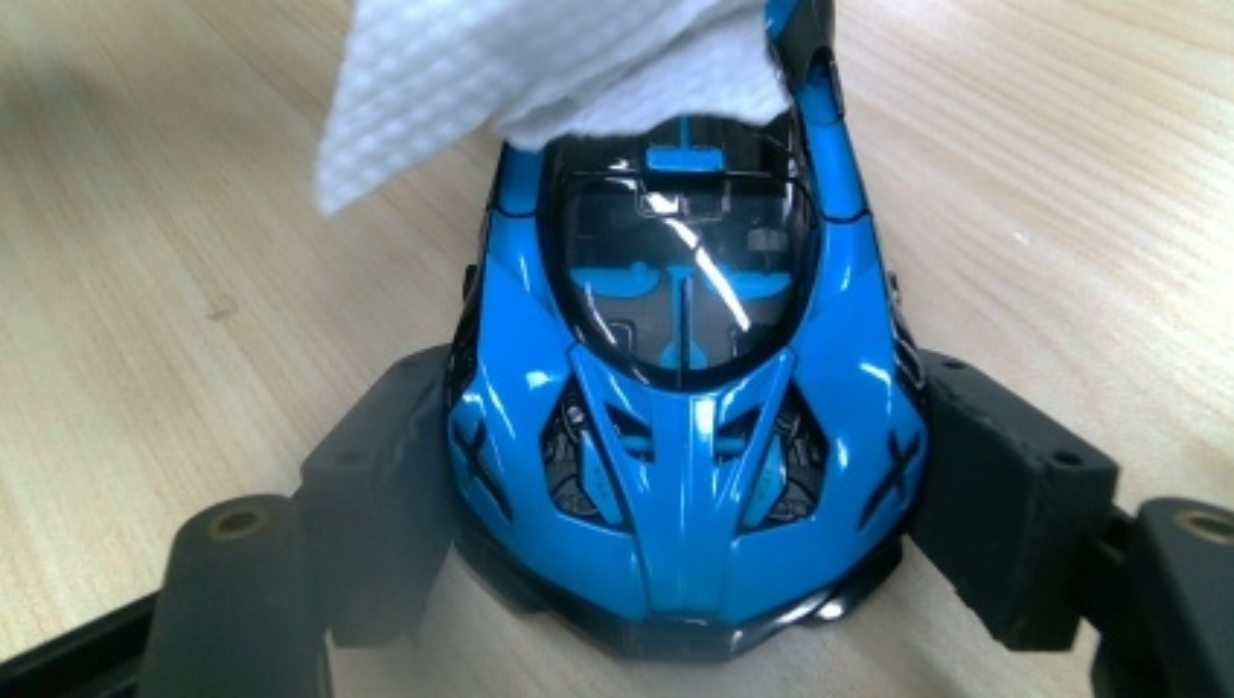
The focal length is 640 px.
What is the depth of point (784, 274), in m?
0.10
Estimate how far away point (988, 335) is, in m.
0.12
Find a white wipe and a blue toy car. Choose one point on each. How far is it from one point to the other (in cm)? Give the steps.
White wipe: at (551, 68), depth ≈ 9.0 cm
Blue toy car: at (688, 382), depth ≈ 8.7 cm
Offset across the image ≈ 4.8 cm
Depth offset = 9.0 - 8.7 = 0.3 cm
Straight-line distance = √(offset across the image² + depth offset²) = √(4.8² + 0.3²) = 4.8 cm
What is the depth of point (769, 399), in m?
0.09
